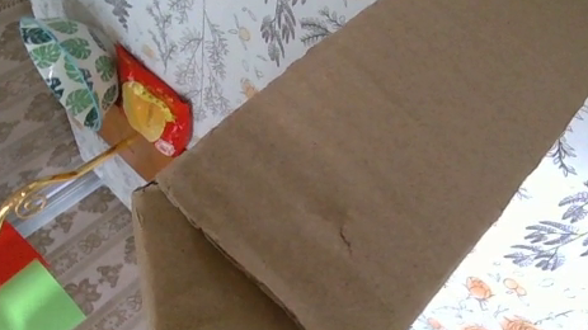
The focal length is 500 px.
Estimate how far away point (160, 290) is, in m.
0.09
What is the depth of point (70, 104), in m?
0.53
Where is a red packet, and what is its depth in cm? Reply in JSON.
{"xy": [156, 112], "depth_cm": 46.5}
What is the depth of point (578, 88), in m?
0.12
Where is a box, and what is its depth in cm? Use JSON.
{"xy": [297, 239], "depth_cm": 9.1}
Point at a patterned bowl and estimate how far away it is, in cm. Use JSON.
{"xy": [75, 61], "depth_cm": 43.4}
